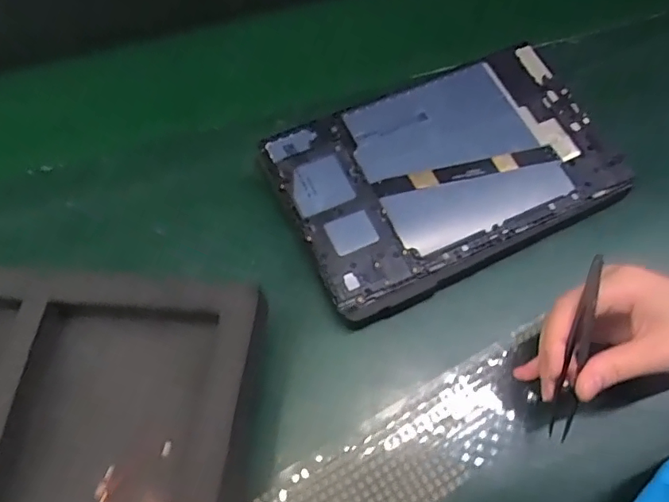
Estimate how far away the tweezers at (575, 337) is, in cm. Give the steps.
Edge pixels: (601, 255), (560, 439)
Actual span across the view: about 11.2 cm
Apparent span = sqrt((601 - 560)^2 + (439 - 255)^2) = 189 px
Focal length: about 530 px
Distance = focal length * actual span / apparent span = 530 * 11.2 / 189 = 31.4 cm
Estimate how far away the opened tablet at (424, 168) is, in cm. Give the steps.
Edge pixels: (301, 239), (577, 102)
Actual span across the view: about 22.6 cm
Apparent span = sqrt((577 - 301)^2 + (239 - 102)^2) = 308 px
Distance = focal length * actual span / apparent span = 530 * 22.6 / 308 = 38.9 cm
